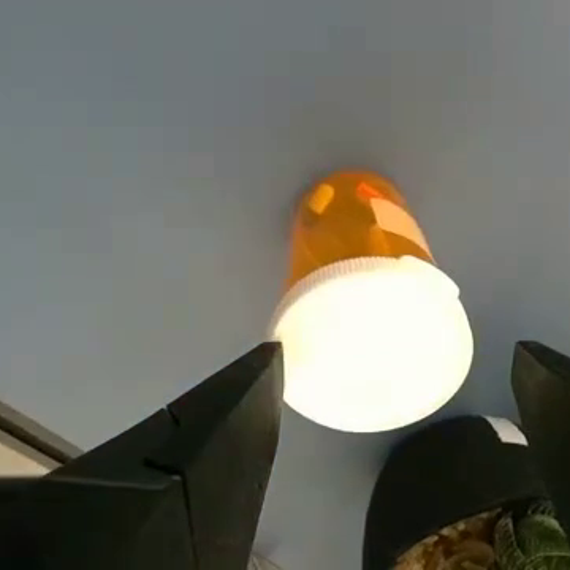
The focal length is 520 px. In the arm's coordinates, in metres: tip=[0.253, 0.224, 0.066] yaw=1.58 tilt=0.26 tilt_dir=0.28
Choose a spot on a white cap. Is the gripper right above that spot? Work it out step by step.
White cap: at (371, 330)
Where the gripper would land: (410, 360)
Gap right in the image ~ -0.009 m
Gap up in the image ~ 0.009 m
Image right, in the arm's axes = (cos(yaw), sin(yaw)) = (cos(1.58), sin(1.58)) = (-0.009, 1.000)
Image up, in the arm's axes = (-sin(yaw), cos(yaw)) = (-1.000, -0.009)
Move = gap right * image right + gap up * image up = -0.009 * (-0.009, 1.000) + 0.009 * (-1.000, -0.009) = (-0.009, -0.009) m
Target = tip + move = (0.253, 0.224) + (-0.009, -0.009) = (0.244, 0.215) m
Distance to move = sqrt((-0.009)**2 + (-0.009)**2) = 0.013 m
Lined up (within 0.02 m)? 0.013 < 0.02, so yes
